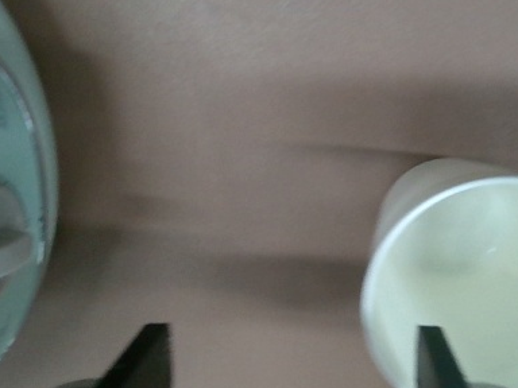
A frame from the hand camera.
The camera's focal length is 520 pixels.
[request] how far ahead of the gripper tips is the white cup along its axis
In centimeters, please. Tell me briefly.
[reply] Estimated 6.0 cm.
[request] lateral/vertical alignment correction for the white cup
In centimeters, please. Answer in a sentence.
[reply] Shift 8.3 cm right and 1.8 cm up.
